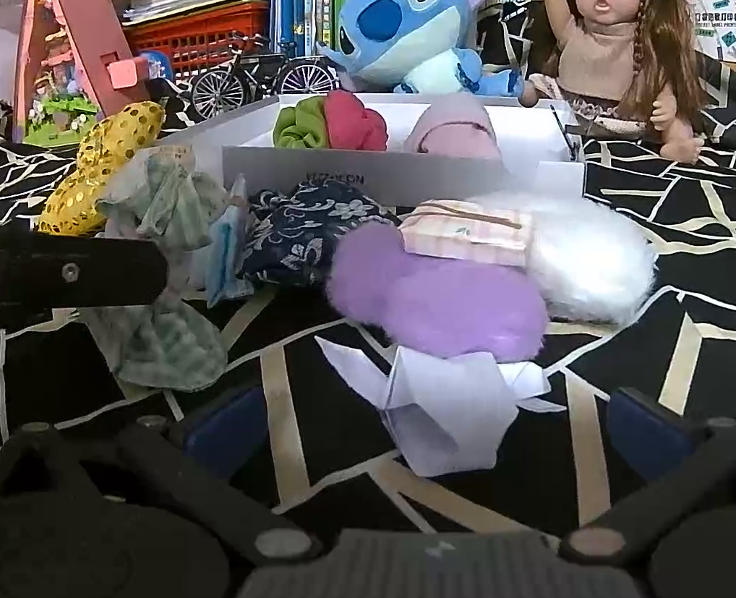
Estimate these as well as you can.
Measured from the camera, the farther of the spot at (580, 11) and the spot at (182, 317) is the spot at (580, 11).
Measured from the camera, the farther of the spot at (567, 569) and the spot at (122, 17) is the spot at (122, 17).
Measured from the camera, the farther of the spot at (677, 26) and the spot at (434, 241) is the spot at (677, 26).
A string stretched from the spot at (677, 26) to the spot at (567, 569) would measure 51.2 centimeters.
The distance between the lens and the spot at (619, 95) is 45.4 centimeters.
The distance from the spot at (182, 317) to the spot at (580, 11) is 46.2 centimeters.
